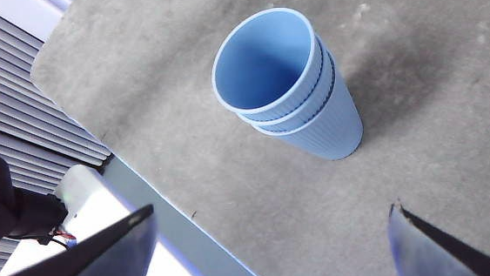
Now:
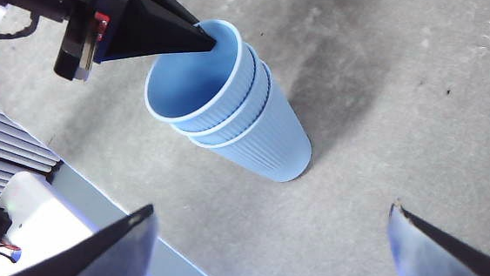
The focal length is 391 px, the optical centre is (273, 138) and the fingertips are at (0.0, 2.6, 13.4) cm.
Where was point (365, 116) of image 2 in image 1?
[415, 115]
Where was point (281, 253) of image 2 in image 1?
[325, 253]
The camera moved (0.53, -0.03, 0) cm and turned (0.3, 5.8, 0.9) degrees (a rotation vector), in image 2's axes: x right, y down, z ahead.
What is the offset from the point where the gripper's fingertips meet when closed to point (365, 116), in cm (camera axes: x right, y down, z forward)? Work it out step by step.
Same point in image 1: (415, 115)
Lens distortion: small
With the camera's turn undone = (415, 115) rotated by (-0.3, -5.8, -0.9) degrees = (371, 116)
Shift in x = 371 − 365 = 6 px, too small to triangulate
Estimated depth ≈ 36.7 cm
Right of the camera = (x − centre x) × depth ÷ focal length = (365 − 273) × 36.7 ÷ 391 = 8.6 cm
Down from the camera = (y − centre y) × depth ÷ focal length = (116 − 138) × 36.7 ÷ 391 = -2.1 cm
Offset = (right, down, depth) − fingertips = (8.6, -2.1, 36.7) − (0.0, 2.6, 13.4) = (8.6, -4.7, 23.3) cm
If I closed now, would that point be between the fingertips? no
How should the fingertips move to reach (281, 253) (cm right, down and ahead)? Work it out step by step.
Same point in image 1: (325, 253)
Lens distortion: small
With the camera's turn undone = (325, 253) rotated by (-0.3, -5.8, -0.9) degrees = (287, 254)
Shift in x = 287 − 281 = 6 px, too small to triangulate
Estimated depth ≈ 35.6 cm
Right of the camera = (x − centre x) × depth ÷ focal length = (281 − 273) × 35.6 ÷ 391 = 0.7 cm
Down from the camera = (y − centre y) × depth ÷ focal length = (253 − 138) × 35.6 ÷ 391 = 10.5 cm
Offset = (right, down, depth) − fingertips = (0.7, 10.5, 35.6) − (0.0, 2.6, 13.4) = (0.7, 7.9, 22.2) cm
If I closed now, would that point be between the fingertips? no
